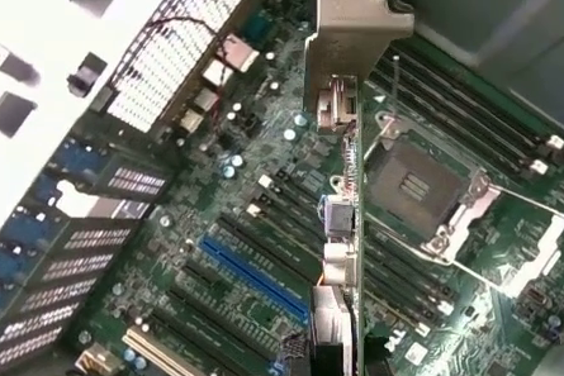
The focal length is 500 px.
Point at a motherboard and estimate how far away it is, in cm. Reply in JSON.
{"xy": [489, 239], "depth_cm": 35.0}
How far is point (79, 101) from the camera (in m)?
0.207
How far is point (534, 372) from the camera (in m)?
0.359
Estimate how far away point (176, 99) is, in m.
0.324
